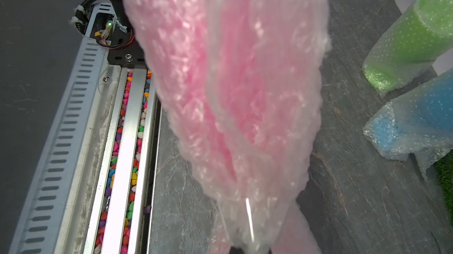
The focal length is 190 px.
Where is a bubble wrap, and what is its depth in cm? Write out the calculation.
Pixel: (435, 24)
Edges: (398, 19), (432, 62)
Size in pixels = sqrt((432 - 398)**2 + (62 - 19)**2) = 55 px
Actual size ~ 9.0 cm
Depth = focal length * actual size / size in pixels = 190 * 9.0 / 55 = 31.1 cm
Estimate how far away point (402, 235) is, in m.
0.329
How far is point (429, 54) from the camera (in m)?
0.311
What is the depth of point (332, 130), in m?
0.386
